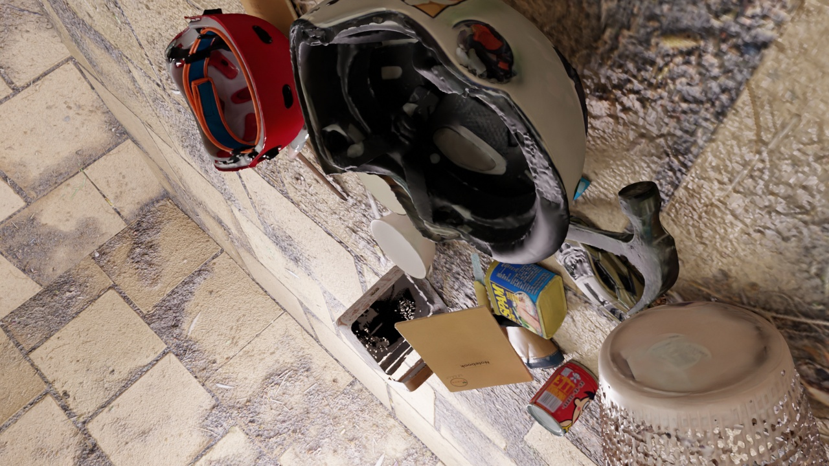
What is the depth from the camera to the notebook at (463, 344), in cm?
91.5
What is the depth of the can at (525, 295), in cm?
77.1
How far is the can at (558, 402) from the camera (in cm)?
86.4
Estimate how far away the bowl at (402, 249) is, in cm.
91.8
